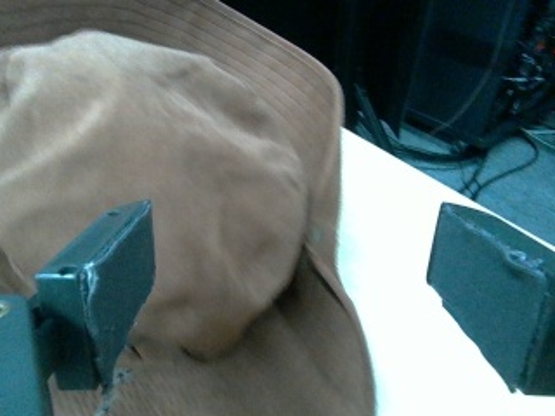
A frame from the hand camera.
Input: Measure how much further back the surface at column 415, row 129 is relative to the surface at column 469, row 397. Answer in a sentence.
Output: Relative to the surface at column 469, row 397, the surface at column 415, row 129 is further back by 53.7 in.
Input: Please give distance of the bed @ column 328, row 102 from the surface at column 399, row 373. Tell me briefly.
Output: I can't see the bed here.
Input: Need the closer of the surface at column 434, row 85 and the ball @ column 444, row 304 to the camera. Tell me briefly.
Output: I can't spot any ball.
